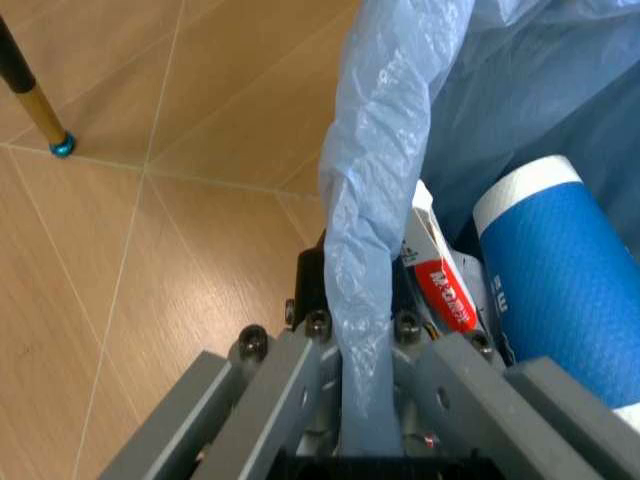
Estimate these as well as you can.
- point (224, 106) range from camera: 532 mm
- point-to-point distance point (180, 303)–the trash bin seen at (375, 201): 423 mm
- the trash bin seen at (375, 201) distance from lens: 98 mm
- farthest of point (164, 92) and point (180, 303): point (164, 92)
- depth excess of point (77, 396) over point (358, 241): 318 mm
- farthest of point (120, 374) and point (258, 111): point (258, 111)
- measured distance point (258, 111) to point (358, 241): 480 mm
